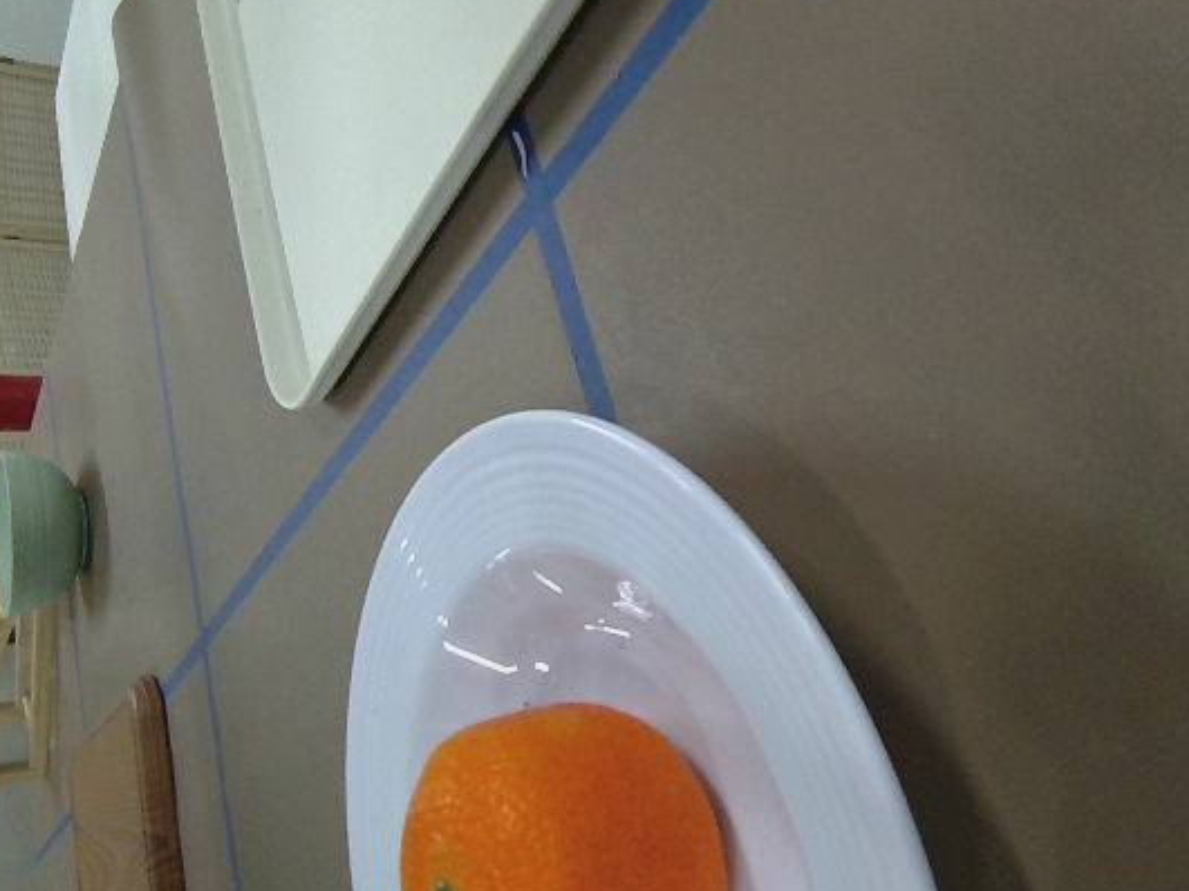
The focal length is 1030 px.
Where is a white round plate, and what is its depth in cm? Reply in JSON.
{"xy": [558, 563], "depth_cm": 23.1}
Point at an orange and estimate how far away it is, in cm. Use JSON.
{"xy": [563, 854], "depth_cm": 18.8}
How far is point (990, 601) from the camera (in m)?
0.176
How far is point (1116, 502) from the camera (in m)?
0.158
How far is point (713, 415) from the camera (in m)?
0.230
